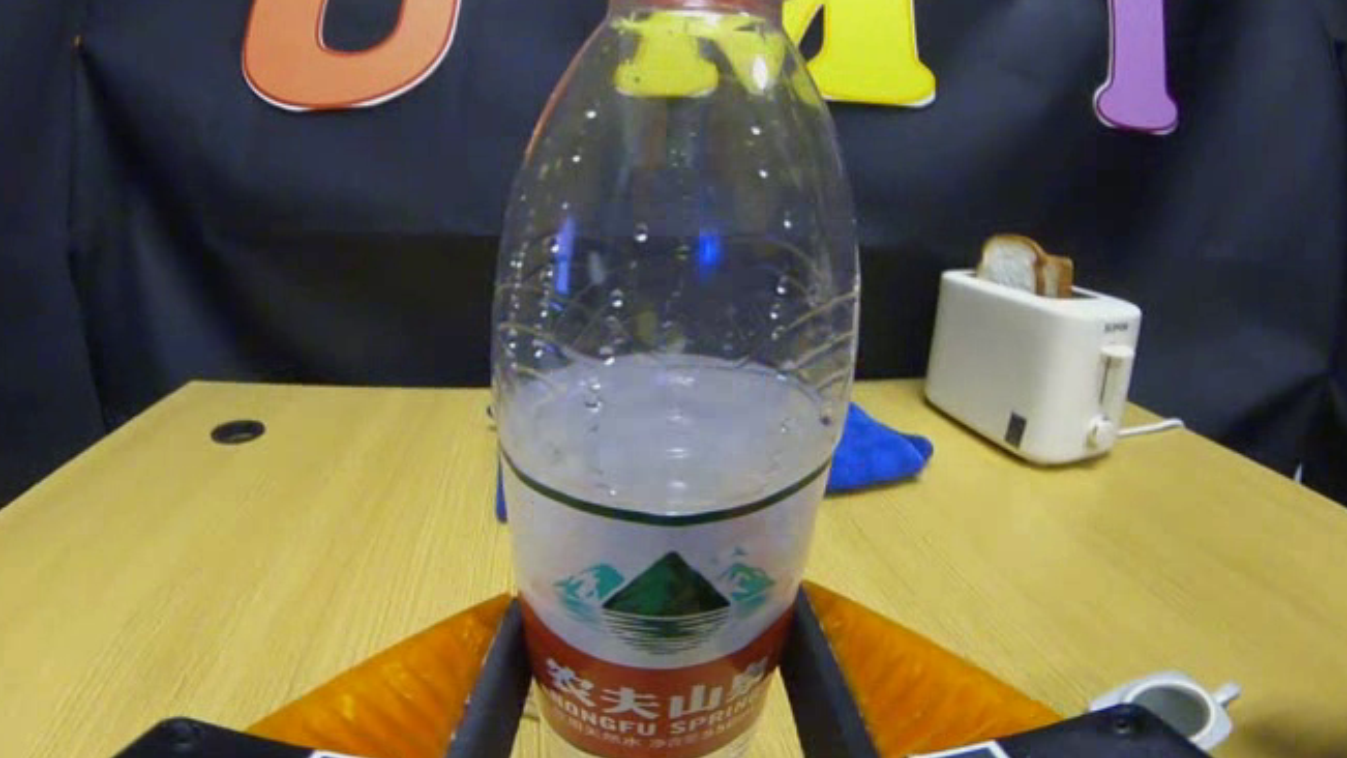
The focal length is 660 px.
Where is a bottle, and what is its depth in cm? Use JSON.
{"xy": [679, 239], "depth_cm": 8.8}
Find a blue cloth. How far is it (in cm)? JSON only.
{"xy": [882, 456], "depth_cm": 47.9}
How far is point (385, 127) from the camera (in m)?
0.593
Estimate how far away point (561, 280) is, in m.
0.093
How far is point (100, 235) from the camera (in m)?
0.587
